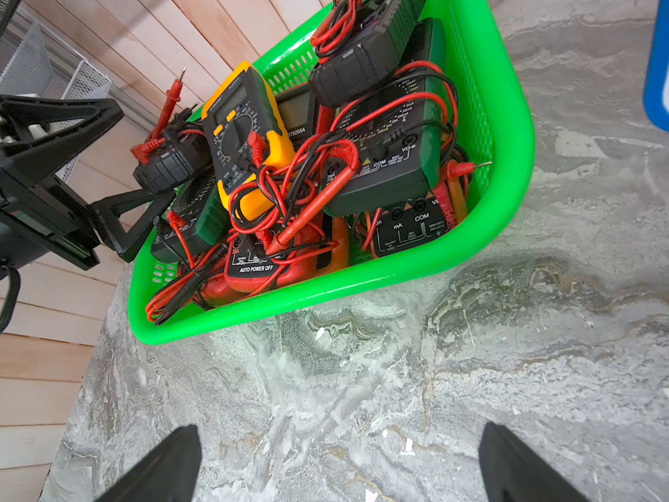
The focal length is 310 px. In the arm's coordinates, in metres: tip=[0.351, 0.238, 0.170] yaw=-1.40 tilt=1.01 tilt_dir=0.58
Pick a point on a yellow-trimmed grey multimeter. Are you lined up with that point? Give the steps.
Yellow-trimmed grey multimeter: at (238, 112)
Going straight down, the gripper lands at: (465, 431)
Gap right in the picture ≈ -0.121 m
Gap up in the picture ≈ 0.227 m
Picture right, in the arm's axes = (cos(yaw), sin(yaw)) = (cos(-1.40), sin(-1.40)) = (0.170, -0.985)
Picture up, in the arm's axes = (-sin(yaw), cos(yaw)) = (0.985, 0.170)
Move = gap right × picture right + gap up × picture up = -0.121 × (0.170, -0.985) + 0.227 × (0.985, 0.170) = (0.203, 0.158) m
Target = tip + move = (0.351, 0.238) + (0.203, 0.158) = (0.554, 0.396) m
Length of the move = √(0.203² + 0.158²) = 0.257 m
Lined up (within 0.02 m)? 0.257 ≥ 0.02, so no
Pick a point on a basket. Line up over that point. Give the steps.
Basket: at (497, 137)
Going straight down, the gripper lands at: (465, 431)
Gap right in the picture ≈ 0.060 m
Gap up in the picture ≈ 0.138 m
Picture right, in the arm's axes = (cos(yaw), sin(yaw)) = (cos(-1.40), sin(-1.40)) = (0.170, -0.985)
Picture up, in the arm's axes = (-sin(yaw), cos(yaw)) = (0.985, 0.170)
Move = gap right × picture right + gap up × picture up = 0.060 × (0.170, -0.985) + 0.138 × (0.985, 0.170) = (0.146, -0.036) m
Target = tip + move = (0.351, 0.238) + (0.146, -0.036) = (0.497, 0.202) m
Length of the move = √(0.146² + (-0.036)²) = 0.150 m
Lined up before the move (within 0.02 m)? 0.150 ≥ 0.02, so no
